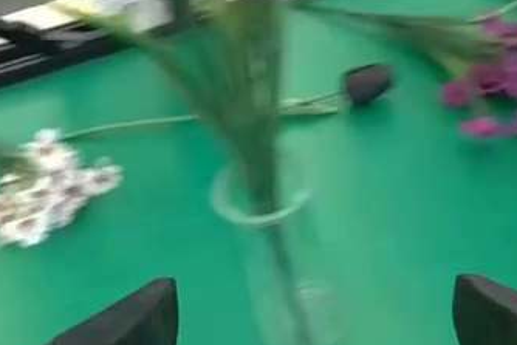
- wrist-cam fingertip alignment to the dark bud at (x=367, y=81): 8 cm to the right; 1 cm up
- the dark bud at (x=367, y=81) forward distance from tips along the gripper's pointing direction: 35 cm
